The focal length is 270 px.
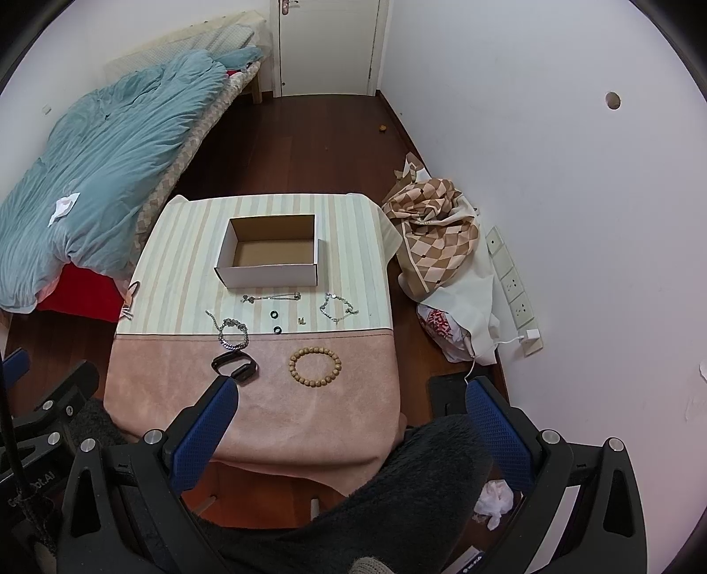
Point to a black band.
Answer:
(234, 367)

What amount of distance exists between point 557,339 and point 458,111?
0.976 m

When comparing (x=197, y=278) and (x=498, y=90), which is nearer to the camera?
(x=197, y=278)

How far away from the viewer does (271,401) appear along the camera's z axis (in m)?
0.400

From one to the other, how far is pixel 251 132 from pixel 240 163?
0.420m

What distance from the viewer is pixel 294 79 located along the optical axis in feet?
5.850

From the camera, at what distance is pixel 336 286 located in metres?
0.508

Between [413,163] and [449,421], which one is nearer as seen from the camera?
[449,421]

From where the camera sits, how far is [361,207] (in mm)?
613

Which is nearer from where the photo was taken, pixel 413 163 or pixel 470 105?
pixel 470 105

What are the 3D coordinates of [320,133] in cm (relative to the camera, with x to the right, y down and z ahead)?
(-20.8, -111.4, 157.2)

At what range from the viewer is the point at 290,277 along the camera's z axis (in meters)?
0.469

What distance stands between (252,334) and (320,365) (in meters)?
0.131

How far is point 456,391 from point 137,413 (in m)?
0.894

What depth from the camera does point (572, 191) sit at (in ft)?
1.538

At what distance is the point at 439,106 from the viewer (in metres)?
1.038

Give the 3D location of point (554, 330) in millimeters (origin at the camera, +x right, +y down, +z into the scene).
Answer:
(549, 82, 585)

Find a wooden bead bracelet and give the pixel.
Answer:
[315, 368]

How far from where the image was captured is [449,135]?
40.18 inches
